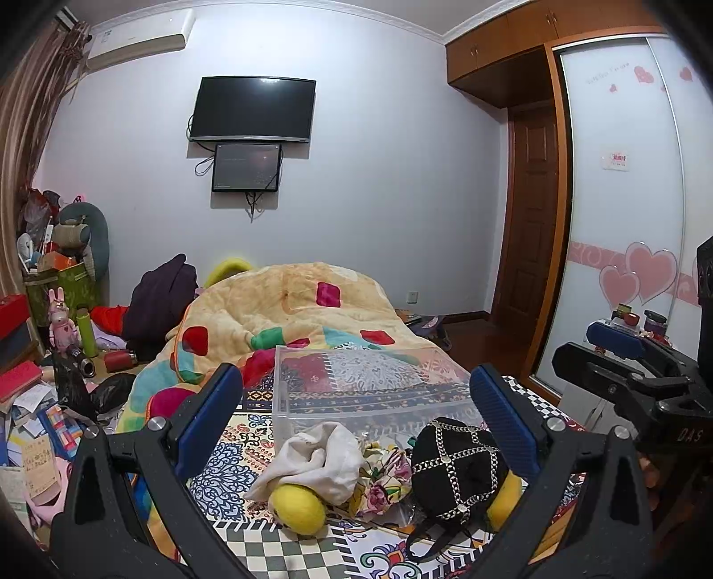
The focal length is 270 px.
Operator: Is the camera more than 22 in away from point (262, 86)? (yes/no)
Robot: yes
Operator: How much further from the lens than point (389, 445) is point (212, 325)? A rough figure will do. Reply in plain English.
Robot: by 19 in
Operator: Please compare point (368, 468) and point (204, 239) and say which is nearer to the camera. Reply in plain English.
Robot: That's point (368, 468).
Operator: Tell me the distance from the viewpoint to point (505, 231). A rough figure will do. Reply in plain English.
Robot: It's about 85 in away.
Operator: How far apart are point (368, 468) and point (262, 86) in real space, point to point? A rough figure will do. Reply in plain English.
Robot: I get 71 in.
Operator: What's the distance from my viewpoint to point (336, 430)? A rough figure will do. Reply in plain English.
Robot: Depth: 8 in.
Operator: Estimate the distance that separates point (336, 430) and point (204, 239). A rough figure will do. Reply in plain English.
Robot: Close to 62 in.
